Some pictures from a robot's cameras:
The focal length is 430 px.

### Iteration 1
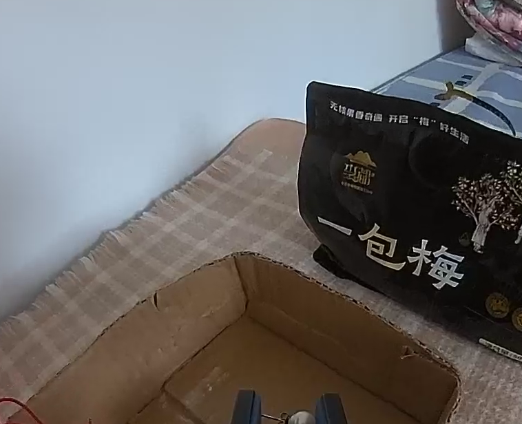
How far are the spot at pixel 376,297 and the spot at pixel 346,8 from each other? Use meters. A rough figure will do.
0.51
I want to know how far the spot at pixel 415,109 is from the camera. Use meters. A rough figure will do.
0.23
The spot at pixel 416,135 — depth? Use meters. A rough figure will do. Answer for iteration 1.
0.24

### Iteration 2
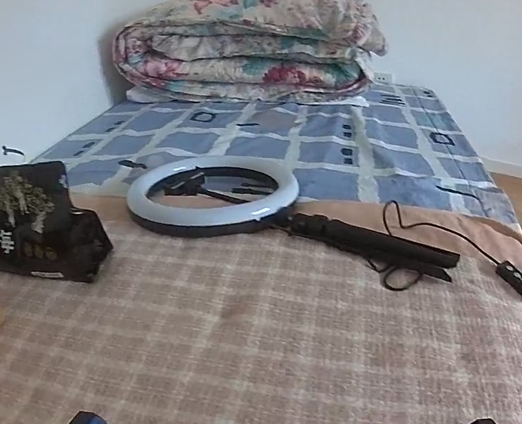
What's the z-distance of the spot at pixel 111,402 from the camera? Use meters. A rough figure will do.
0.32
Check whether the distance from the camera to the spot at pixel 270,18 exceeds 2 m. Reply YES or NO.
NO.
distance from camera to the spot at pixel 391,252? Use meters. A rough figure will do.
0.47
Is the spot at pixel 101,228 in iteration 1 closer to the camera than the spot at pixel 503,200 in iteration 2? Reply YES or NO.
YES.
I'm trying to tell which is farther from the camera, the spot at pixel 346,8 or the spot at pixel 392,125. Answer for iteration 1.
spot at pixel 346,8

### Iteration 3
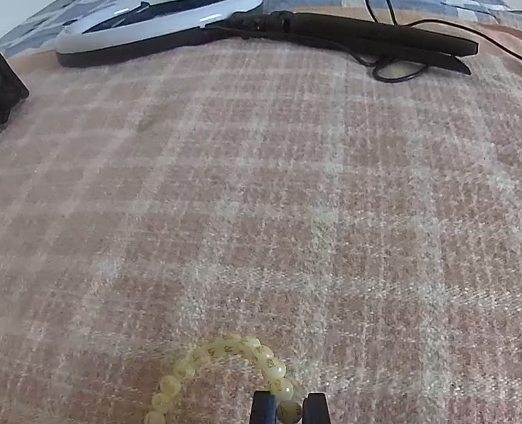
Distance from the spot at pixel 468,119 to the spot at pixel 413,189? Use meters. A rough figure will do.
0.09
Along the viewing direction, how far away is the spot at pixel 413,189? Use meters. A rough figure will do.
0.21
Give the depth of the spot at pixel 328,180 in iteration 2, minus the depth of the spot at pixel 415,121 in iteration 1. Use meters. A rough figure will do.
0.48
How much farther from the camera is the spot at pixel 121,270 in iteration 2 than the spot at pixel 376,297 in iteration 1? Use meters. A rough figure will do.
0.17
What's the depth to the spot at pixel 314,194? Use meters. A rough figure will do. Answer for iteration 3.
0.21
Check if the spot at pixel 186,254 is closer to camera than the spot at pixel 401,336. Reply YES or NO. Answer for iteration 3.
NO.
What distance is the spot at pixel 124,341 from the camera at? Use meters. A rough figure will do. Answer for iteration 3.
0.16
